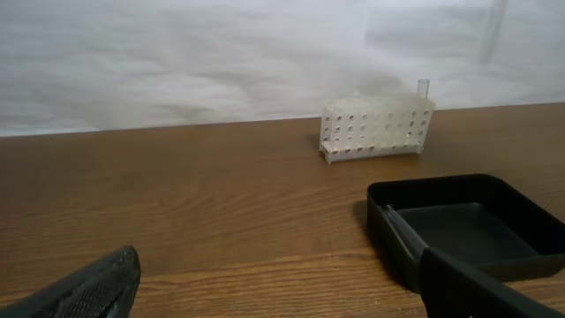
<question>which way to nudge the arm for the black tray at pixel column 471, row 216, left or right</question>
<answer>right</answer>
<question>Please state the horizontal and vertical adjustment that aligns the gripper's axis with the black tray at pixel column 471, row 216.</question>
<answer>right: 236 millimeters, then down: 154 millimeters</answer>
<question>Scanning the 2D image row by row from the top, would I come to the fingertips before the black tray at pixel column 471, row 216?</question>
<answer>no</answer>
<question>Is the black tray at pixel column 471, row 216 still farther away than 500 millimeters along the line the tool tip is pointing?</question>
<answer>no</answer>
